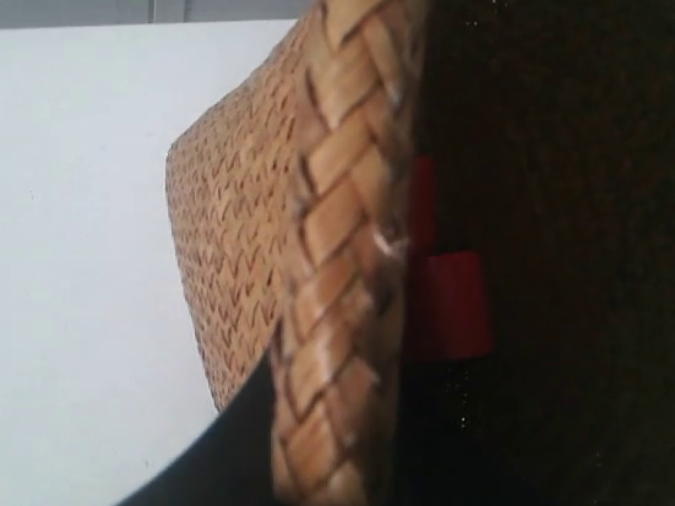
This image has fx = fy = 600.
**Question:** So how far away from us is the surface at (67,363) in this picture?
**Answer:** Around 408 millimeters.

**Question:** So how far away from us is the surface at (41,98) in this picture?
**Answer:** Around 471 millimeters.

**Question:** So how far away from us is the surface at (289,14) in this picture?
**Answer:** Around 575 millimeters.

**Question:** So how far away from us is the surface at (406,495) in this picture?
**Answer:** Around 68 millimeters.

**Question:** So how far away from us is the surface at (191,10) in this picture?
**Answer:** Around 531 millimeters.

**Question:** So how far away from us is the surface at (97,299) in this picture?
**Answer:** Around 429 millimeters.

